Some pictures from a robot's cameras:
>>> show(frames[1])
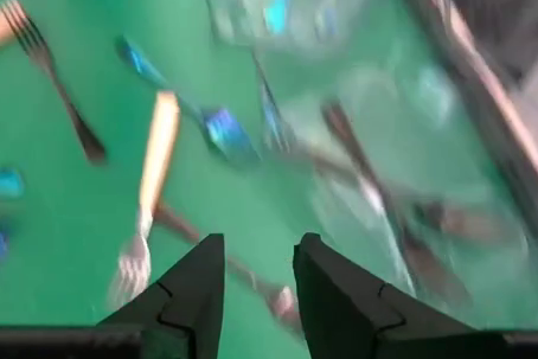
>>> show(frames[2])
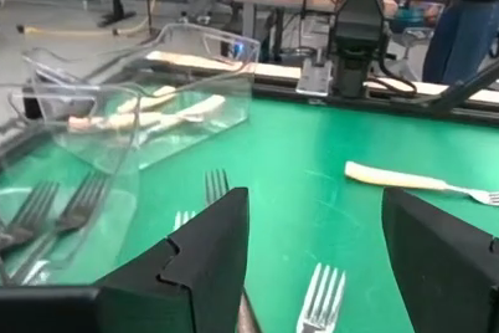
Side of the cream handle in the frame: right.
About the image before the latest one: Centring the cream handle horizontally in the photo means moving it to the right.
